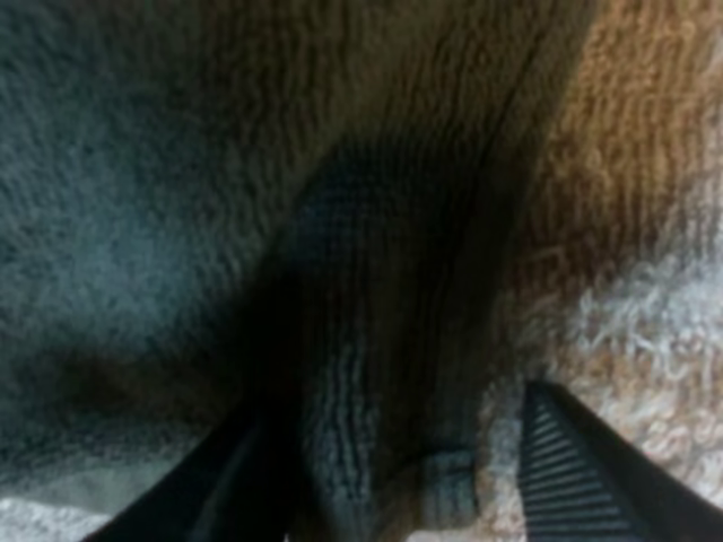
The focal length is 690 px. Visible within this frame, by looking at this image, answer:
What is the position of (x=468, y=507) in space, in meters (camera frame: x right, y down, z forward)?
(0.018, 0.041, 0.124)

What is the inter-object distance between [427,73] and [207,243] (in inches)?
1.71

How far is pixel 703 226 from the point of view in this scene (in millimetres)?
107

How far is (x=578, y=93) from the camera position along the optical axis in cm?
10.2

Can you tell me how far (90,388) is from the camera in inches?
4.81

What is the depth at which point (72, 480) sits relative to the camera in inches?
5.14

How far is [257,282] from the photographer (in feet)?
0.367

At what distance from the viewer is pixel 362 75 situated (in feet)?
0.323

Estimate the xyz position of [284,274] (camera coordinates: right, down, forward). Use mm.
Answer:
(-14, -1, 109)

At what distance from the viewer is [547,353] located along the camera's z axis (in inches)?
4.57

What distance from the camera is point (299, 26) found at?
0.096m

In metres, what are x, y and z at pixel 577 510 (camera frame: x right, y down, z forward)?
(0.030, 0.033, 0.099)

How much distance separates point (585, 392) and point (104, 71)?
9.2cm

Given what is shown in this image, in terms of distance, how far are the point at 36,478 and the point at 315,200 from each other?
7.7 centimetres

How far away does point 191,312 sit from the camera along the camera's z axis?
0.115 meters

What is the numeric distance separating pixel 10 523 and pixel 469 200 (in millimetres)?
111

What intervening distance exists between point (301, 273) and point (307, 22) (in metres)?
0.037

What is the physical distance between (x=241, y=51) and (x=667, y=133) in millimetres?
64
